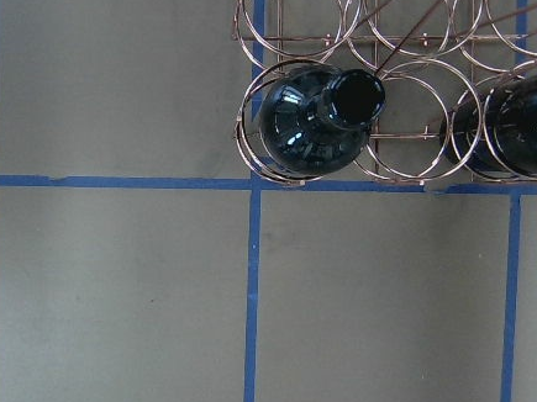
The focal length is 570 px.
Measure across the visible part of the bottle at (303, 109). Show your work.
Real span ≈ 6.8 cm
Endpoints: (268, 92), (366, 139)
Span in pixels = √((366 − 268)² + (139 − 92)²) = 109 px
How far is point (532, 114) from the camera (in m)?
0.37
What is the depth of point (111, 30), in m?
0.52
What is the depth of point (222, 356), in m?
0.53
